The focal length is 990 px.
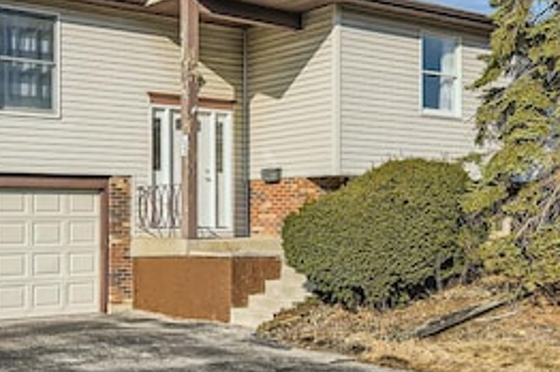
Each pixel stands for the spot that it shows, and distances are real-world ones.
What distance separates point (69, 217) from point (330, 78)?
437cm

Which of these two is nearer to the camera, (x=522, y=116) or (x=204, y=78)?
(x=522, y=116)

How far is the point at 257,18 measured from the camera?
579 inches

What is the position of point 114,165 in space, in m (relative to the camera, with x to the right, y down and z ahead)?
(-2.46, -0.29, 14.61)

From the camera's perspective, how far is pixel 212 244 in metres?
13.4

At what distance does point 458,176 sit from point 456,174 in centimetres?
4

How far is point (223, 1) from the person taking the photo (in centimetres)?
1448

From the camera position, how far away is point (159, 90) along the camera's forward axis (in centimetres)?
1516

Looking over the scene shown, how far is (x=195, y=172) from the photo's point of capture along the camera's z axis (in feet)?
46.8

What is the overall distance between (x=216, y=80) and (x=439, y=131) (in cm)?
365

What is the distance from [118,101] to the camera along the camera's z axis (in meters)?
14.7

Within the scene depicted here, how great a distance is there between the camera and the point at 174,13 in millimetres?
15154

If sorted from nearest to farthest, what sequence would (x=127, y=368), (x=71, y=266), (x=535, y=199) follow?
(x=127, y=368) < (x=535, y=199) < (x=71, y=266)

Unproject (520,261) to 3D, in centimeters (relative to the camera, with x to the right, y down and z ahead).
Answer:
(267, 83, 1181)

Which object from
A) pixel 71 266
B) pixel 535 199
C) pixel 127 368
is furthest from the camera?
pixel 71 266

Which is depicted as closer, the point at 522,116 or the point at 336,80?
the point at 522,116

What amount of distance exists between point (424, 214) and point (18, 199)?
5.55 m

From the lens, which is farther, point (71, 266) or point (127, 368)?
point (71, 266)

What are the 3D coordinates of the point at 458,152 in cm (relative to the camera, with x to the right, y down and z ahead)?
(286, -56, 1666)

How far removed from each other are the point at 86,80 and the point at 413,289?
5.45m

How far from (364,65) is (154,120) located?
10.9 feet

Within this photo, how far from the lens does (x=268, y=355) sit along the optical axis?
10.8 meters

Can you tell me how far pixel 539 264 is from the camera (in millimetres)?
11620
